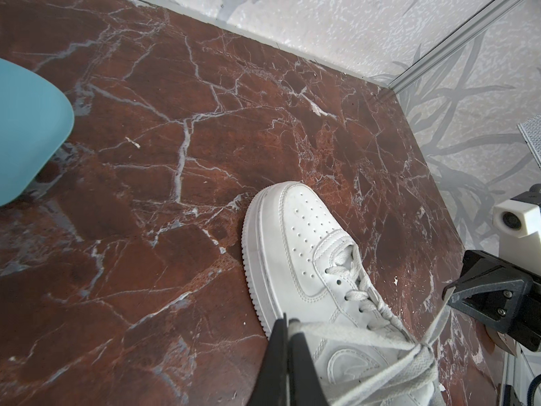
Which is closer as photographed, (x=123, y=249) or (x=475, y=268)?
(x=123, y=249)

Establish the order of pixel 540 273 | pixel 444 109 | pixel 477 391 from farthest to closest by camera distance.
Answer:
1. pixel 444 109
2. pixel 477 391
3. pixel 540 273

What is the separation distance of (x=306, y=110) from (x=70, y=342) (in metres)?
0.35

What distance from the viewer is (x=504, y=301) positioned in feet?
0.76

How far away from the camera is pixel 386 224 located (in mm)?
392

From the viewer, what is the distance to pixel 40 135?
0.15 m

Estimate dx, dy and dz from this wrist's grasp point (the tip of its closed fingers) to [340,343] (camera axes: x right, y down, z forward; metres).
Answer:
(0.049, 0.051, 0.079)

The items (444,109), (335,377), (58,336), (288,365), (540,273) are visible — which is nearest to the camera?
(288,365)

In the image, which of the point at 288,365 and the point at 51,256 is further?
the point at 51,256

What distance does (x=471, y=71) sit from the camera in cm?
57.9

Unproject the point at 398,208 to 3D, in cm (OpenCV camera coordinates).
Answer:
(25.9, 1.0, 43.8)

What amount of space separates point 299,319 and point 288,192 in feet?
0.33

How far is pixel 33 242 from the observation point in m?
0.15

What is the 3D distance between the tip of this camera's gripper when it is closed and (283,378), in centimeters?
3.0

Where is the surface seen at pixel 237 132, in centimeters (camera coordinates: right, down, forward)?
(-3.7, -7.6, 26.6)

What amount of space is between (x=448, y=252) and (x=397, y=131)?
0.30 m

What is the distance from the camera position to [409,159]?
1.848 feet

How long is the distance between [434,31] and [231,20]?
1.802 feet

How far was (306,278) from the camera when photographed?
18.9 cm

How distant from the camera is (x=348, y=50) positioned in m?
0.50

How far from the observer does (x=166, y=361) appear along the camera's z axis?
6.48 inches

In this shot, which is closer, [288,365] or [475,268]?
[288,365]

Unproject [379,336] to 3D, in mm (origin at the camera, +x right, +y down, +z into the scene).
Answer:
(81, 92, 162)

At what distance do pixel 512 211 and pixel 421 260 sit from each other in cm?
22.2

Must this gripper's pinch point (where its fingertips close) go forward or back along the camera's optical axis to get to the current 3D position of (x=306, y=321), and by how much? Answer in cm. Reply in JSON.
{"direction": "forward", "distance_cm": 9.0}

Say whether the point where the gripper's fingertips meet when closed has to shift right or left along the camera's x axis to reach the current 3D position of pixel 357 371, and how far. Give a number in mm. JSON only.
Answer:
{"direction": "right", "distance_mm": 58}
